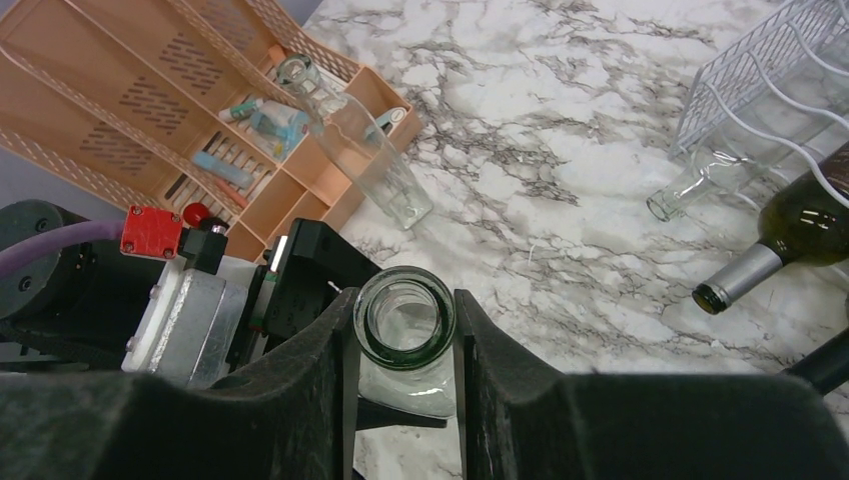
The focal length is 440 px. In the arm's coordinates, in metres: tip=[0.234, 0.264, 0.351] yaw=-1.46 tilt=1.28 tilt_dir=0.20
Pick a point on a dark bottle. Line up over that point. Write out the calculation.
Dark bottle: at (802, 235)
Spot straight below the gripper: (411, 297)
Offset right in the image ≈ 0.245 m
Offset up in the image ≈ 0.100 m
Image right, in the arm's axes = (cos(yaw), sin(yaw)) = (cos(-1.46), sin(-1.46)) = (0.111, -0.994)
Image up, in the arm's axes = (-sin(yaw), cos(yaw)) = (0.994, 0.111)
Move = offset right × image right + offset up × image up = 0.245 × (0.111, -0.994) + 0.100 × (0.994, 0.111) = (0.127, -0.232) m
Target = tip + move = (0.234, 0.264) + (0.127, -0.232) = (0.361, 0.032) m
Length of the move = √(0.127² + (-0.232)²) = 0.264 m
Lined up before moving (within 0.02 m)? 0.264 ≥ 0.02, so no
